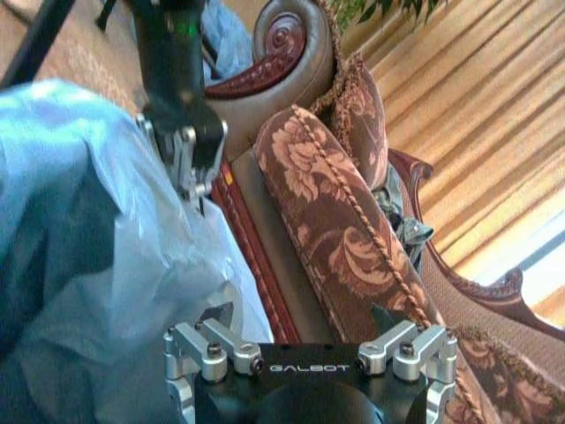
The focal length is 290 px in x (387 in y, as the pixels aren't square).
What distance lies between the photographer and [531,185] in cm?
190.1

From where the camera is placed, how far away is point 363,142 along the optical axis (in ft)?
2.911

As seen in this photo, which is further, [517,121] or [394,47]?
[394,47]

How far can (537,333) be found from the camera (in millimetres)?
1342

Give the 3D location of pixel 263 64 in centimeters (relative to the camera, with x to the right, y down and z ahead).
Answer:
(-6.9, -36.1, 90.5)

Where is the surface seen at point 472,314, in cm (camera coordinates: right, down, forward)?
(91.3, 35.6, 138.9)

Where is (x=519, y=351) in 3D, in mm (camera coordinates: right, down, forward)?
(1073, 459, 1305)

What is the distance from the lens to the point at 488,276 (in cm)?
187.8

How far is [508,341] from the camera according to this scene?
4.346ft

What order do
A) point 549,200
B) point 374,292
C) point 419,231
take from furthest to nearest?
point 549,200
point 419,231
point 374,292

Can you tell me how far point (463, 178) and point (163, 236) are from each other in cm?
229.5

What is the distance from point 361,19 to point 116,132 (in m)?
2.184

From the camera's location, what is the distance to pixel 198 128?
0.734 feet

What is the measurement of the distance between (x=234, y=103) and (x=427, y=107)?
183.3 cm

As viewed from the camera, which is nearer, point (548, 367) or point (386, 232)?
point (386, 232)

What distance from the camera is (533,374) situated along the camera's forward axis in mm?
1101

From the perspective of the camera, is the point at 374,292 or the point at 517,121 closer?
the point at 374,292

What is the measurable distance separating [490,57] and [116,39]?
8.075 feet

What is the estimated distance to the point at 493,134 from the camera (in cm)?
203.2

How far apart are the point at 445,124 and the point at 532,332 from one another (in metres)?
1.225

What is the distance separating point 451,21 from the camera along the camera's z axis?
89.85 inches

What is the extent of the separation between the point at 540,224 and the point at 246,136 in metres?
2.025

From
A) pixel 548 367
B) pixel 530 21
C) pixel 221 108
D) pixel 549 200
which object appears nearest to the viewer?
pixel 221 108
